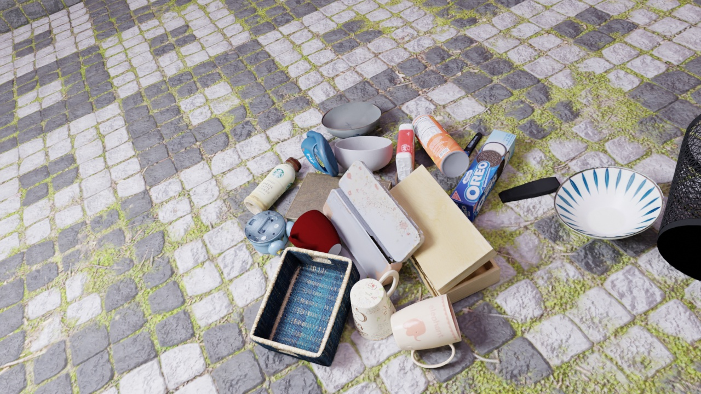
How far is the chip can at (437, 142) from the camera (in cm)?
112.1
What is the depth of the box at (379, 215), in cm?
96.9
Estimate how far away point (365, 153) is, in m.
1.13
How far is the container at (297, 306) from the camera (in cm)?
92.0
